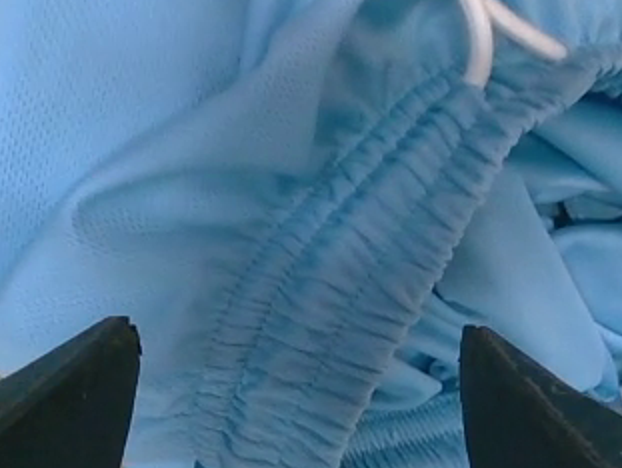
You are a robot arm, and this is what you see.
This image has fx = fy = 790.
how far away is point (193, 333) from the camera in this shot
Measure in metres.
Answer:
Looks like 0.19 m.
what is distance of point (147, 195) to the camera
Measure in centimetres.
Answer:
About 18 cm.
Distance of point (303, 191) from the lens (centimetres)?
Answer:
Approximately 19 cm.
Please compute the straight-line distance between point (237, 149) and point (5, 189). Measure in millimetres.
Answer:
roughly 55 mm
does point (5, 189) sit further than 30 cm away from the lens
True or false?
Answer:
False.
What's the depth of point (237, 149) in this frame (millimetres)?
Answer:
About 179 mm.
